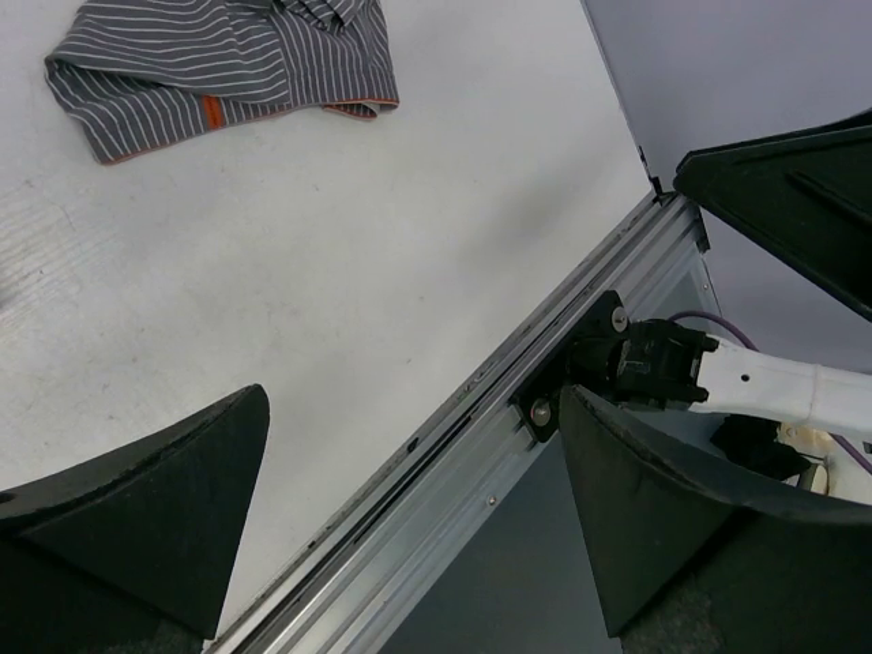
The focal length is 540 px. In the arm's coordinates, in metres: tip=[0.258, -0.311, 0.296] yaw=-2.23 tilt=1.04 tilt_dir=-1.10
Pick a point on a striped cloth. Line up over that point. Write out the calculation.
Striped cloth: pixel (153, 74)
Spot straight below the gripper: (202, 354)
Error right in the picture ≈ -0.037 m
Error up in the picture ≈ 0.177 m
Picture right, in the arm's axes = (cos(yaw), sin(yaw)) = (cos(-2.23), sin(-2.23)) = (-0.612, -0.790)
Picture up, in the arm's axes = (-sin(yaw), cos(yaw)) = (0.790, -0.612)
Move = error right × picture right + error up × picture up = -0.037 × (-0.612, -0.790) + 0.177 × (0.790, -0.612) = (0.162, -0.079) m
New position = tip + move = (0.258, -0.311) + (0.162, -0.079) = (0.420, -0.390) m
Distance to move = √(0.162² + (-0.079)²) = 0.180 m
Lined up to begin with (within 0.02 m)? 0.180 ≥ 0.02, so no
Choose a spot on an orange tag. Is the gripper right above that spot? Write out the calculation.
Orange tag: pixel (213, 105)
Spot straight below the gripper: (202, 354)
Error right in the picture ≈ 0.001 m
Error up in the picture ≈ 0.170 m
Picture right, in the arm's axes = (cos(yaw), sin(yaw)) = (cos(-2.23), sin(-2.23)) = (-0.612, -0.790)
Picture up, in the arm's axes = (-sin(yaw), cos(yaw)) = (0.790, -0.612)
Move = error right × picture right + error up × picture up = 0.001 × (-0.612, -0.790) + 0.170 × (0.790, -0.612) = (0.134, -0.105) m
New position = tip + move = (0.258, -0.311) + (0.134, -0.105) = (0.392, -0.416) m
Distance to move = √(0.134² + (-0.105)²) = 0.170 m
Lined up (within 0.02 m)? 0.170 ≥ 0.02, so no
